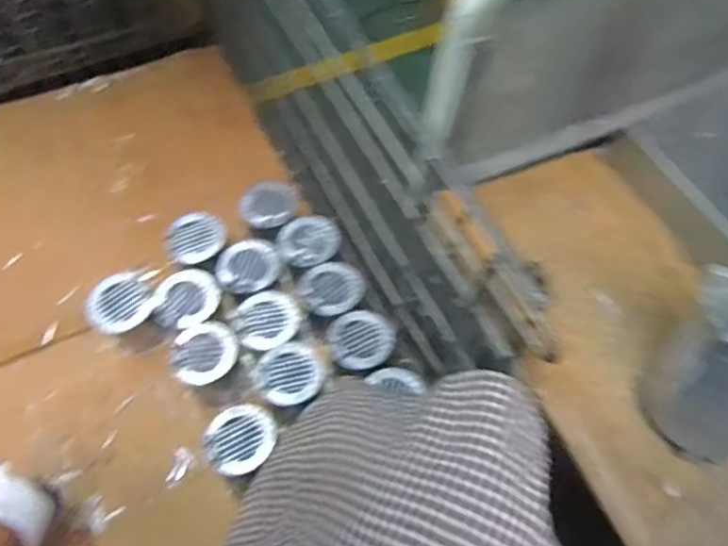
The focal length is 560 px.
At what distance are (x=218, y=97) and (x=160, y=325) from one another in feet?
1.922

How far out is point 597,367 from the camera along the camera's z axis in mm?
476

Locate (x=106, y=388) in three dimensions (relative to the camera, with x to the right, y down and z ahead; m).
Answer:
(-0.392, 0.174, 0.852)

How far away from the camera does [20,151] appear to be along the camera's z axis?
108.9 cm

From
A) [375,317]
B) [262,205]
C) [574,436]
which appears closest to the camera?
[574,436]

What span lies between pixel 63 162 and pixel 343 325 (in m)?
0.694

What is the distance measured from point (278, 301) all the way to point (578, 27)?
1.711 feet

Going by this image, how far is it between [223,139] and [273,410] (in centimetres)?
62.0

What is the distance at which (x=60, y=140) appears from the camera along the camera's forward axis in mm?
1100

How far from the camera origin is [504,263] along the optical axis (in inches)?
16.77

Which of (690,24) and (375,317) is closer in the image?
(690,24)

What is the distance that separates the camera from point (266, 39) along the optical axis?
4.463 feet

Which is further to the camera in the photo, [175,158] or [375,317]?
[175,158]

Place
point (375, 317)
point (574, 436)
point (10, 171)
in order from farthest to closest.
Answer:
point (10, 171) > point (375, 317) > point (574, 436)

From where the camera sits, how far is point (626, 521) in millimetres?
415

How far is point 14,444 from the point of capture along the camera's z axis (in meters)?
0.800

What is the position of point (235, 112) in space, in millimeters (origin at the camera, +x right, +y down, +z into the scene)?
(-271, -338, 1161)

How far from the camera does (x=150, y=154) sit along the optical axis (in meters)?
1.104

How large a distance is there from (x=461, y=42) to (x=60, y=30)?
55.00 inches

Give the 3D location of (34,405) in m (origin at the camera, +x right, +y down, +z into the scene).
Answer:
(-0.485, 0.194, 0.827)

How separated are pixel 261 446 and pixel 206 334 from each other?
0.184 m

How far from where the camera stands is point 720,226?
0.487 meters
